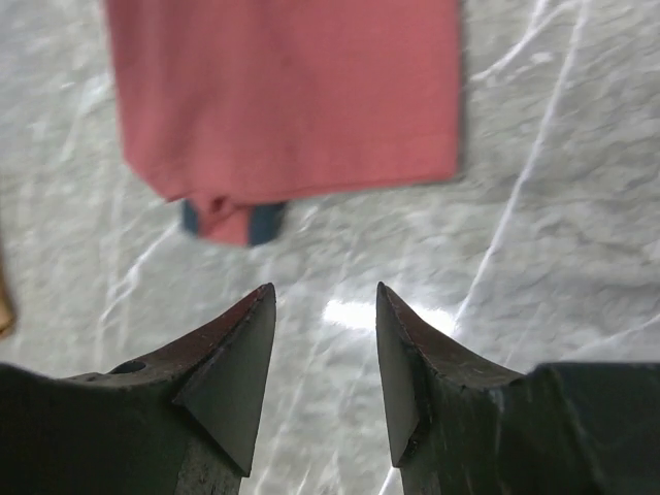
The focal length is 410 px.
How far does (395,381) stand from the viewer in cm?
9.8

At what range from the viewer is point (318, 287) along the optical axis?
0.879 ft

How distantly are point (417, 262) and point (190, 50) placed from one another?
7.02 inches

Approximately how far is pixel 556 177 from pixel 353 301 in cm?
13.4

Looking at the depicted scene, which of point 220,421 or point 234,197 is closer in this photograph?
point 220,421

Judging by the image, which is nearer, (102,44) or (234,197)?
(234,197)

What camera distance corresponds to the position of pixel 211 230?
0.280 m

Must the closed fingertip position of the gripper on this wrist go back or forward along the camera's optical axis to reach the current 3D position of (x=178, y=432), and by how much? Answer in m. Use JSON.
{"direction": "back", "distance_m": 0.086}

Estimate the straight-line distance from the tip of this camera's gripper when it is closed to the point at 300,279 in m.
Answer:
0.125

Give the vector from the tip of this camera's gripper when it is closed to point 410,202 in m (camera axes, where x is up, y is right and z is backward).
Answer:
(0.043, 0.047, -0.085)

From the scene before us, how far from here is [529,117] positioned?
0.203 m

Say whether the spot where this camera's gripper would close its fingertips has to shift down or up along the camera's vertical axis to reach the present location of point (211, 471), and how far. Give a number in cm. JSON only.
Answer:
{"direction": "down", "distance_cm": 2.6}

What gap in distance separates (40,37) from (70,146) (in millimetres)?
103

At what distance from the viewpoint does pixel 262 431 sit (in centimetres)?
30.4

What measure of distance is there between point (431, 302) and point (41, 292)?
1.314 ft

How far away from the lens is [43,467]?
4.0 cm

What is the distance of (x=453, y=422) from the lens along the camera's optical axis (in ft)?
0.160

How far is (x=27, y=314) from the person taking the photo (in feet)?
1.408

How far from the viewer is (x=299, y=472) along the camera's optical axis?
0.294 m

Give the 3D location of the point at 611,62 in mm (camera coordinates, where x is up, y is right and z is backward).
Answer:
(85, 126, -185)

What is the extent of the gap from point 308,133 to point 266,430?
0.218m

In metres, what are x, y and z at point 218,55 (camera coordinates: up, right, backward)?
(0.109, -0.069, -0.230)

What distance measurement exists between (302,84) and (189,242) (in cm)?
15.6

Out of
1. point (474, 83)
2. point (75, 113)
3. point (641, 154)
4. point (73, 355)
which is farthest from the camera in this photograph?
point (73, 355)

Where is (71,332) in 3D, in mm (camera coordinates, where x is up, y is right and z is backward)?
(-86, -264, -397)

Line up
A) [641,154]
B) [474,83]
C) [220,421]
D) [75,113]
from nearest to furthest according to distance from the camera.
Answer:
[220,421]
[641,154]
[474,83]
[75,113]

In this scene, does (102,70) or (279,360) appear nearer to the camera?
(279,360)
